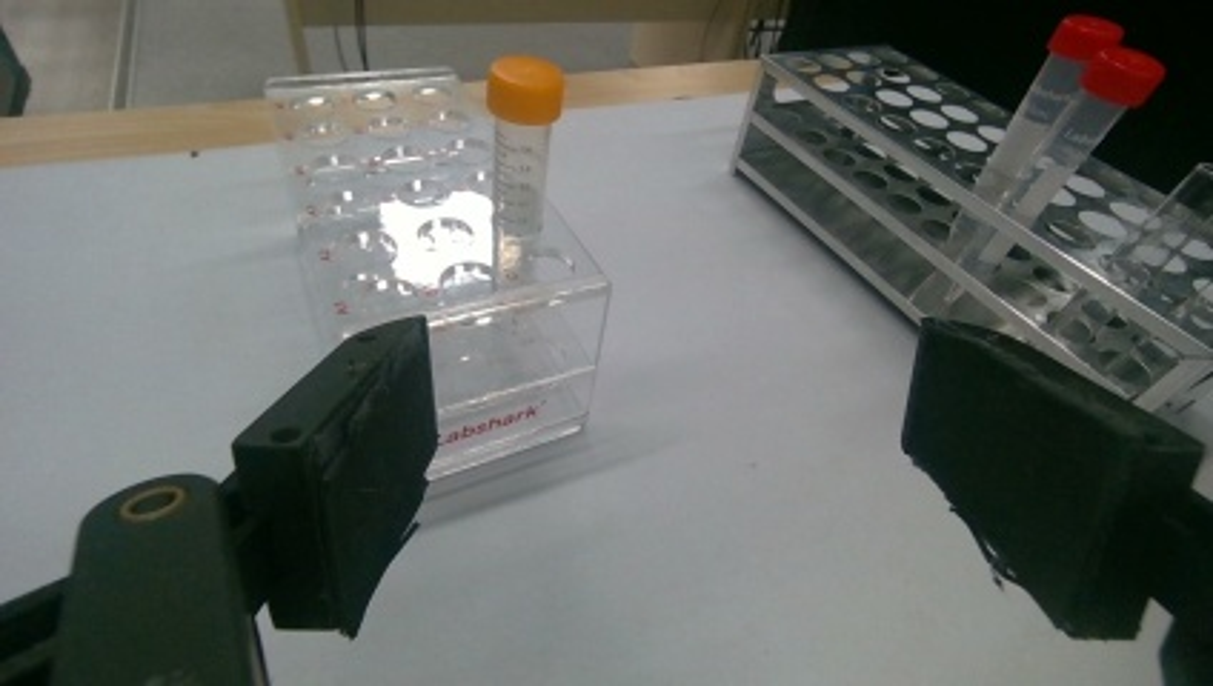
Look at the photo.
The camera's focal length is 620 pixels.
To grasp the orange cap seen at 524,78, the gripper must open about 0.8 inches.
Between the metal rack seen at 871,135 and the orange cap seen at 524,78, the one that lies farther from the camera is the metal rack.
